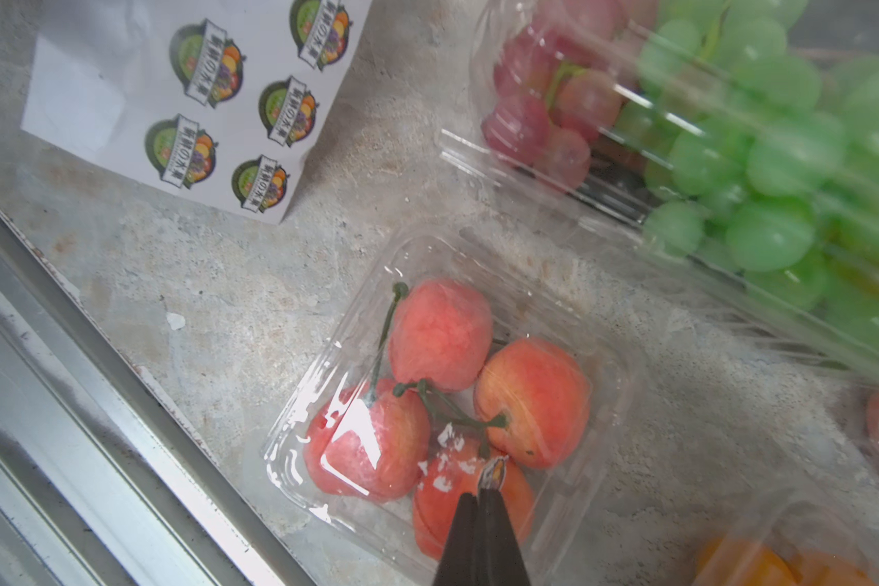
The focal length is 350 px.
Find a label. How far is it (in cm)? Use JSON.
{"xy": [187, 128], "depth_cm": 12.9}
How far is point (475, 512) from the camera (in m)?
0.08
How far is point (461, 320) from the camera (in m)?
0.12
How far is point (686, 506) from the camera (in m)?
0.15
